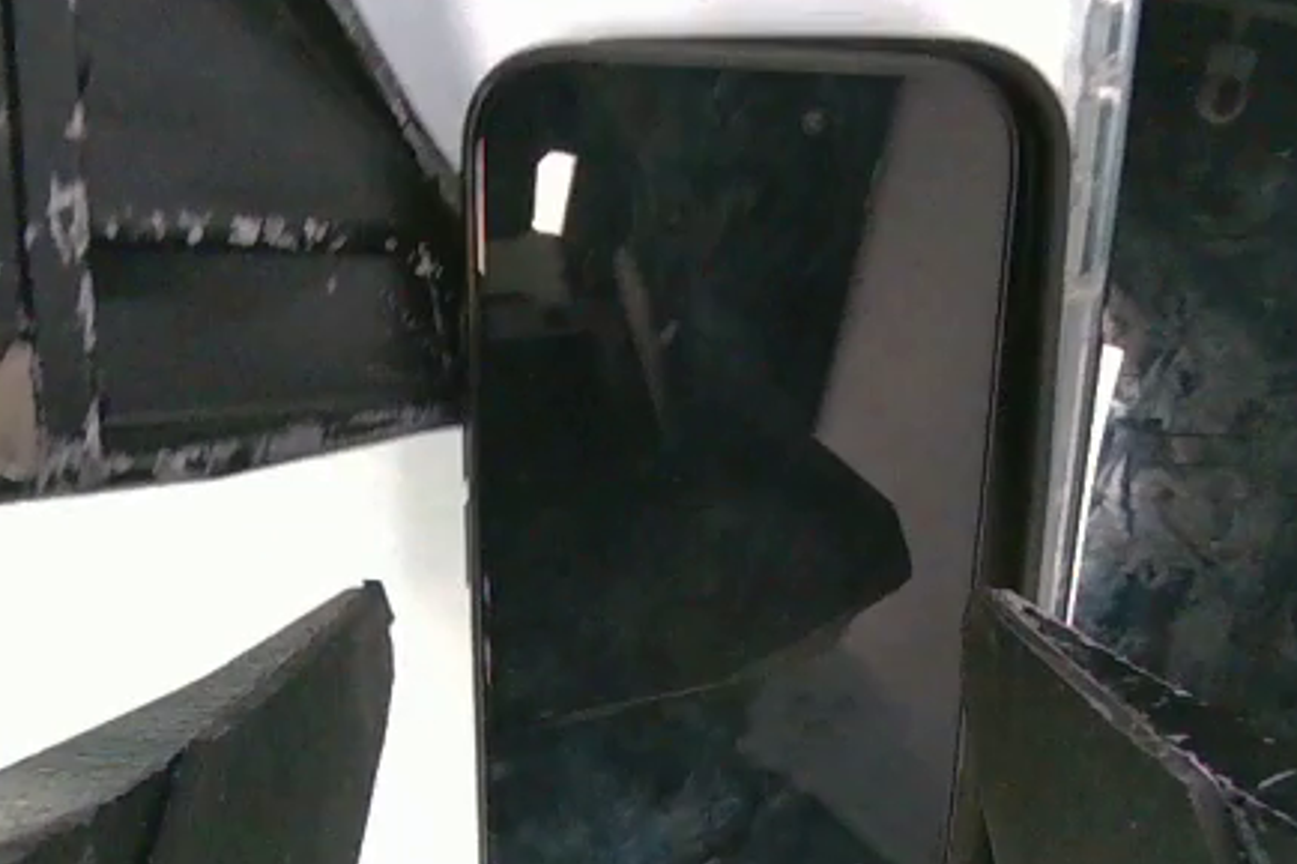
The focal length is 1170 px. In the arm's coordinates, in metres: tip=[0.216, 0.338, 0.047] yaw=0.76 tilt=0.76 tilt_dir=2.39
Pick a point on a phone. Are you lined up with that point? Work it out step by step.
Phone: at (733, 452)
Where the gripper would land if lowered vertically: (682, 599)
Error right in the image ~ 0.007 m
Error up in the image ~ 0.021 m
Image right, in the arm's axes = (cos(yaw), sin(yaw)) = (cos(0.76), sin(0.76)) = (0.725, 0.689)
Image up, in the arm's axes = (-sin(yaw), cos(yaw)) = (-0.689, 0.725)
Move = error right * image right + error up * image up = 0.007 * (0.725, 0.689) + 0.021 * (-0.689, 0.725) = (-0.009, 0.020) m
Target = tip + move = (0.216, 0.338) + (-0.009, 0.020) = (0.207, 0.358) m
Distance to move = sqrt((-0.009)**2 + 0.020**2) = 0.022 m
Lined up (within 0.02 m)? 0.022 >= 0.02, so no
